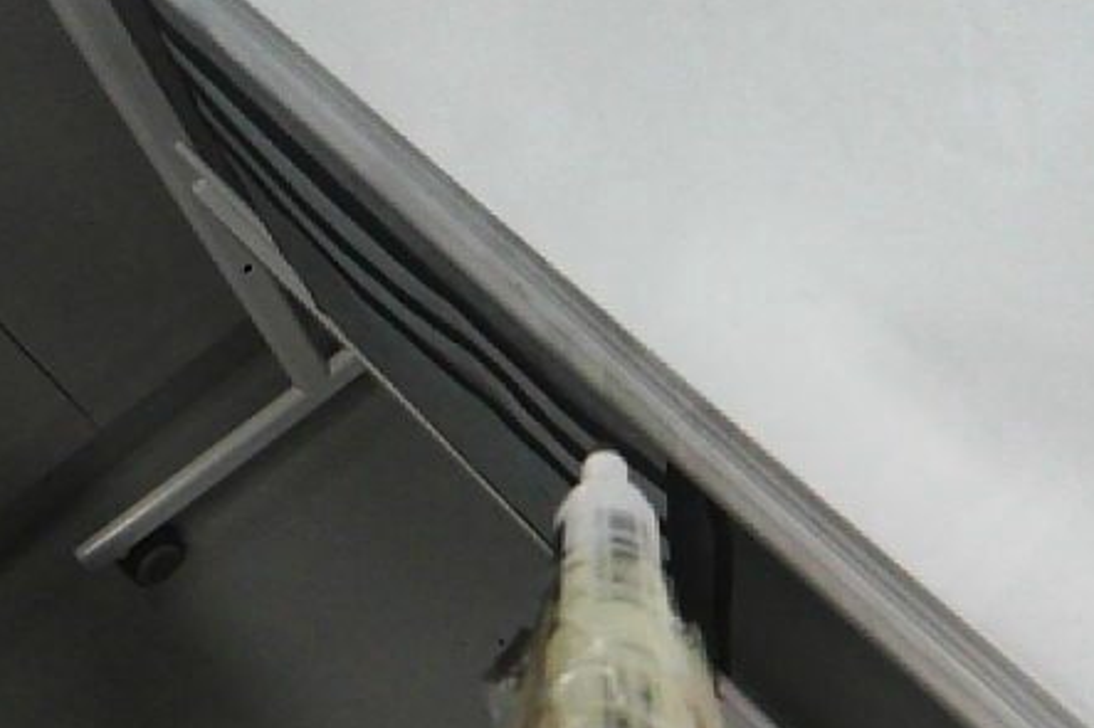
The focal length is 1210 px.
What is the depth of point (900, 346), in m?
0.265
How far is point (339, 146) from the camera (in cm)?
37.3
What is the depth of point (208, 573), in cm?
123.2
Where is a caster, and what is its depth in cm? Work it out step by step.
Position in the image: (154, 554)
Edges: (133, 579), (179, 534)
Apparent size = sqrt((179 - 133)^2 + (579 - 534)^2) = 64 px
Actual size ≈ 6.2 cm
Depth = focal length * actual size / apparent size = 1210 * 6.2 / 64 = 117.2 cm
